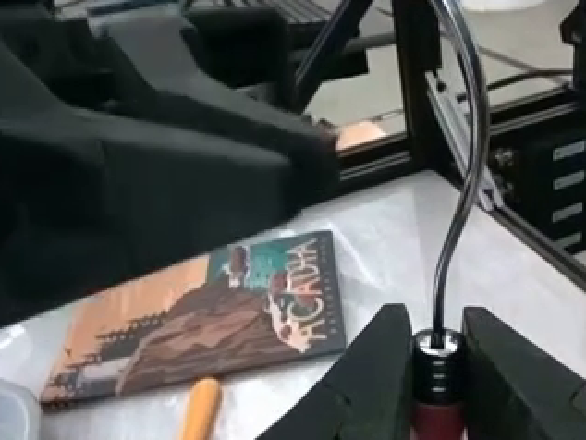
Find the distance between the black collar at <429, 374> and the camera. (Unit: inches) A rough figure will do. 4 inches
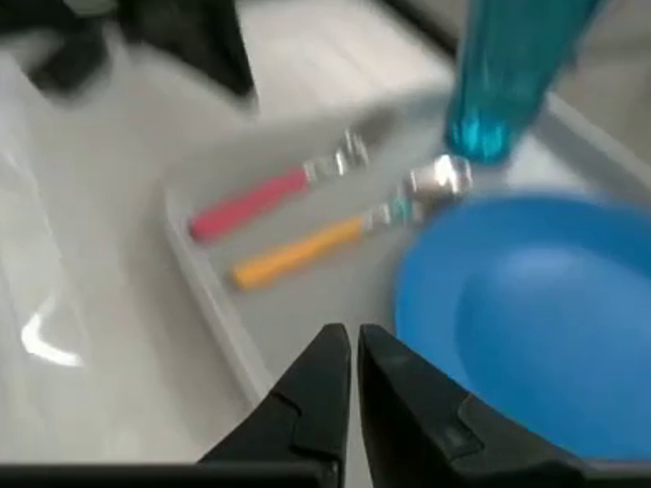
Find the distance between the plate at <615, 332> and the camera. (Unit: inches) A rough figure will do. 13 inches
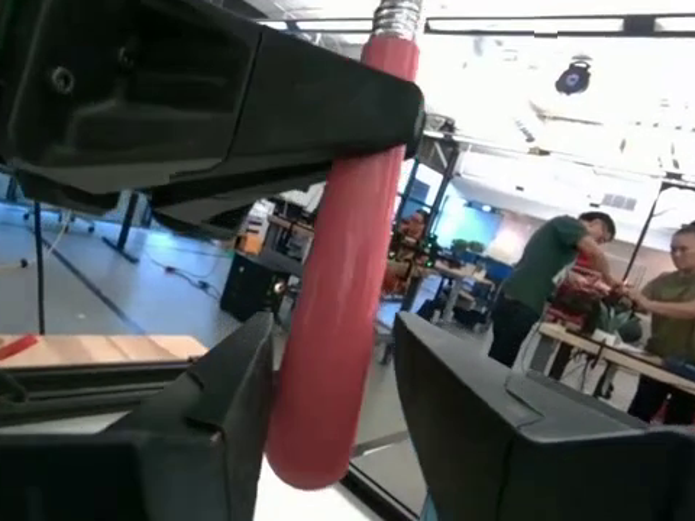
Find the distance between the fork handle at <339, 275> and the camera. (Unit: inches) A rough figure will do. 4 inches
